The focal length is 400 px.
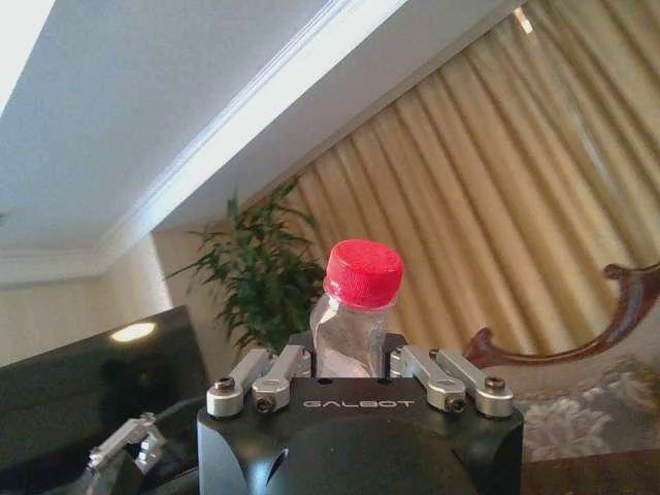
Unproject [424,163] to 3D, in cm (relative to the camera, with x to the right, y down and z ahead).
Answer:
(61.1, -53.5, 247.9)

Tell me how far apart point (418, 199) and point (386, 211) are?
23.3 centimetres

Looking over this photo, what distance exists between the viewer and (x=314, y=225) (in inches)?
97.61

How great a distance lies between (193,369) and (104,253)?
1.32 m

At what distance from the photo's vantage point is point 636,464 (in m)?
1.20

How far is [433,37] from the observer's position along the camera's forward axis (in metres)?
2.03

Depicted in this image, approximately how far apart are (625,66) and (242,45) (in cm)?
179.6

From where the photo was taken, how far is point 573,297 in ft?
6.74

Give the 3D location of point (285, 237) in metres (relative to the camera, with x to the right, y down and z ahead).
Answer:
(-0.248, -0.079, 2.523)

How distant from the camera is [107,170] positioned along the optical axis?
2.27 m

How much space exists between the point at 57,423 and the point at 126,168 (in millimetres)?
1375

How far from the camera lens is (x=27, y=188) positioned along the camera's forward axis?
2109mm

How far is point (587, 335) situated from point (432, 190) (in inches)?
44.37

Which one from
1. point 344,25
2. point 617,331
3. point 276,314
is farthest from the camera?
point 276,314

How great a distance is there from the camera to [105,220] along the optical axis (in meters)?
2.80

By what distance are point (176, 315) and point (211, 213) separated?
85.0cm

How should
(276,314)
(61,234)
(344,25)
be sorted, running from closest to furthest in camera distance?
(344,25) < (276,314) < (61,234)

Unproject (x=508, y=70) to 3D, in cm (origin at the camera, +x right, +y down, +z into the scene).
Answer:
(100.1, -97.9, 217.8)

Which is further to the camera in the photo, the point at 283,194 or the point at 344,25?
the point at 283,194

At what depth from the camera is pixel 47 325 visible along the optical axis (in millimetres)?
2663

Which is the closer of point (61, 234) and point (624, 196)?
point (624, 196)

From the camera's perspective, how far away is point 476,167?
7.519ft

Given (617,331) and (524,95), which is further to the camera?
(524,95)
